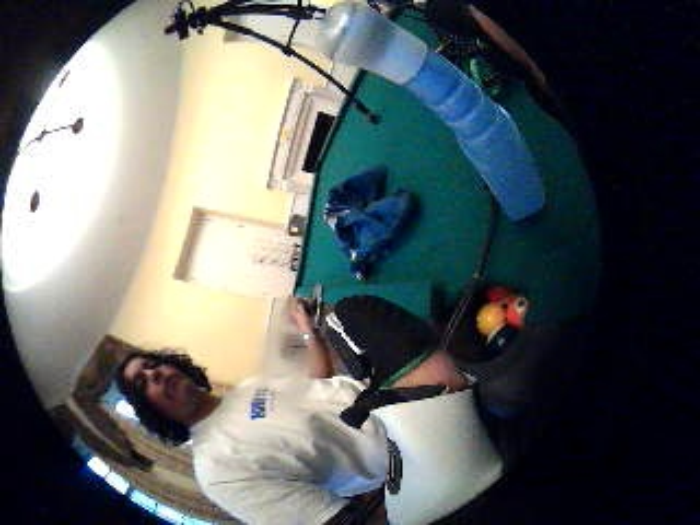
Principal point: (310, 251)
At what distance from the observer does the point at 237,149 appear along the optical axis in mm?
2412

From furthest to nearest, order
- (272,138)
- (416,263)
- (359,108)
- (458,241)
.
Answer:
(272,138)
(359,108)
(416,263)
(458,241)

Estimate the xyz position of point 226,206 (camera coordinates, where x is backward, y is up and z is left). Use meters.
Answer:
(-2.684, 0.767, 1.451)

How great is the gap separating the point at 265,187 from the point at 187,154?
63.09 inches

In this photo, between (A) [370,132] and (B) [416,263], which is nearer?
(B) [416,263]

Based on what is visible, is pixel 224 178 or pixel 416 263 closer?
pixel 416 263

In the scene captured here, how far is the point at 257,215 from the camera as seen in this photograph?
2.808m

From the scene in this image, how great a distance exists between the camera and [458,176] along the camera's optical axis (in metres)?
0.193

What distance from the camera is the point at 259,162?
254.3 centimetres

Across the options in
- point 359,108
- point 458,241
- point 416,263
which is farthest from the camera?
point 359,108

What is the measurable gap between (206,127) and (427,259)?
3505mm

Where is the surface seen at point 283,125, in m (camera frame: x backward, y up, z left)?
(-2.203, 1.926, 0.420)

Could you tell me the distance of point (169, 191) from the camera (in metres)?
2.401

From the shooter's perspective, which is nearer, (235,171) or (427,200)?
(427,200)

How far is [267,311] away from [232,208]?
183.1 cm

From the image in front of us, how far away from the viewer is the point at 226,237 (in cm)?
281.1

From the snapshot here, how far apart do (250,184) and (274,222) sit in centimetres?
76.1

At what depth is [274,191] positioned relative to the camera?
2745 millimetres

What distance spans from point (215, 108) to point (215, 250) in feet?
8.336

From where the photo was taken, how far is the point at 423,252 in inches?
10.11

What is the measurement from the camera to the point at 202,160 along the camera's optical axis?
7.775 ft

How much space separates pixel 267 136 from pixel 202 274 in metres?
2.550

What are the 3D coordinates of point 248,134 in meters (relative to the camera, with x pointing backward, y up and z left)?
(-2.342, 1.928, 1.028)
